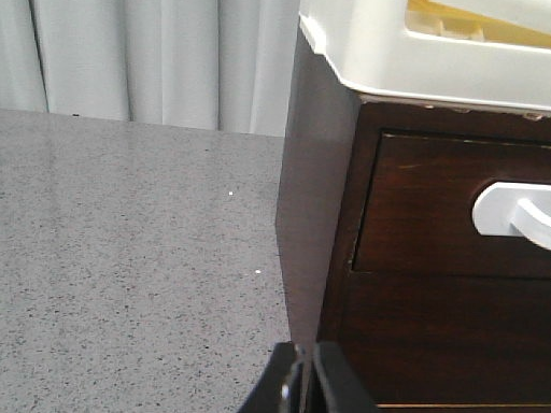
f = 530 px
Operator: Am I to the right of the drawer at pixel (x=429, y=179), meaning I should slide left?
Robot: No
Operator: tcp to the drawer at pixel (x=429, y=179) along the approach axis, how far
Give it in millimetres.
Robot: 157
